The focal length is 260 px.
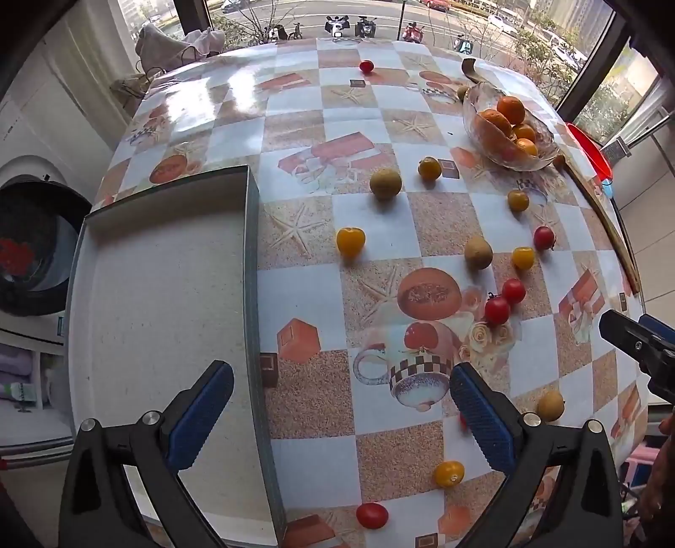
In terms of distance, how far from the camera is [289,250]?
0.199 meters

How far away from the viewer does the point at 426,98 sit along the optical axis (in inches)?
10.19

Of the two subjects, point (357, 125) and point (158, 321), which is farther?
point (357, 125)

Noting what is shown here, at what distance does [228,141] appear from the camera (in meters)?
0.233

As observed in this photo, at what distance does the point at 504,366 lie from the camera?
175 mm

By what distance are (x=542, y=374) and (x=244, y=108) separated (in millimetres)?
431

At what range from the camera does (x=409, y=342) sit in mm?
181

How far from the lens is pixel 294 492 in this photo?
0.149 metres

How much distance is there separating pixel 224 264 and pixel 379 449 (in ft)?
0.600

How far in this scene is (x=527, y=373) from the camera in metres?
0.173

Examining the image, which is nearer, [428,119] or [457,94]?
[428,119]

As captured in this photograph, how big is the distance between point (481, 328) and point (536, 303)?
7.0 centimetres

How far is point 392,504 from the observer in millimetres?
146

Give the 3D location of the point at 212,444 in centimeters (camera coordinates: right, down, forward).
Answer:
(-9.6, 11.7, 15.3)

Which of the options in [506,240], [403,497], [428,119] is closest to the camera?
[403,497]

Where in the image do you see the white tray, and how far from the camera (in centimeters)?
(160, 295), 18.3 centimeters

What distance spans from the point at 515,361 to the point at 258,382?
20.0 centimetres

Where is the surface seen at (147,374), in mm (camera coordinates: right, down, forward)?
(-160, 71, 164)

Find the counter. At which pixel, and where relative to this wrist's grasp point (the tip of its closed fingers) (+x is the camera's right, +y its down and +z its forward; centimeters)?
(295,127), offset (-4.7, -20.7, 10.6)
